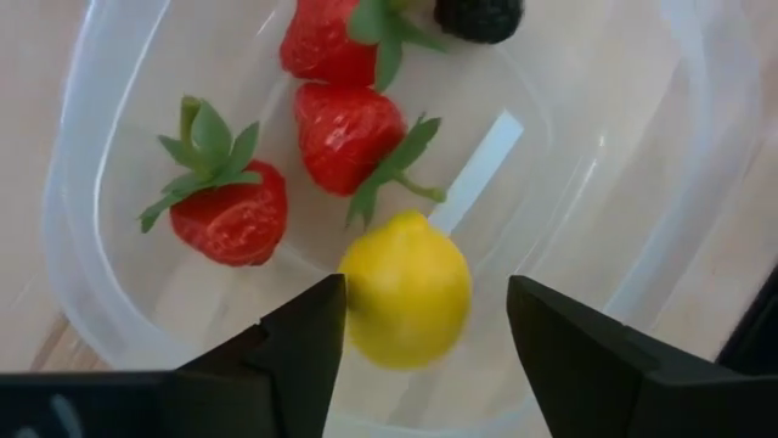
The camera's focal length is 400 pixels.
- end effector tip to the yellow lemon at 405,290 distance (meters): 0.007
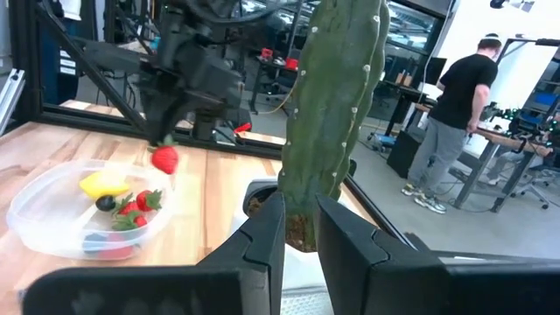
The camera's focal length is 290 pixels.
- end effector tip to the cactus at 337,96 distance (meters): 0.112
